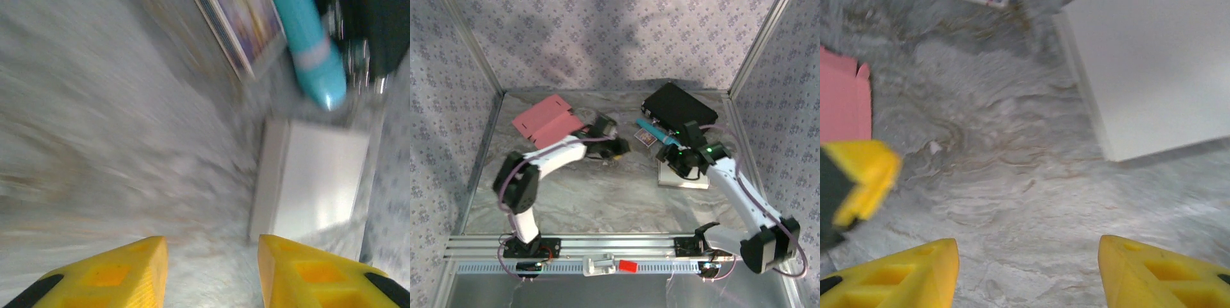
Point <256, 85> sits 0.247 m from the camera.
The white slab near <320, 187> sits 0.300 m from the camera.
Point <5, 114> sits 0.134 m from the camera.
Point <356, 15> sits 0.247 m from the camera.
Point <312, 187> sits 0.287 m from the camera.
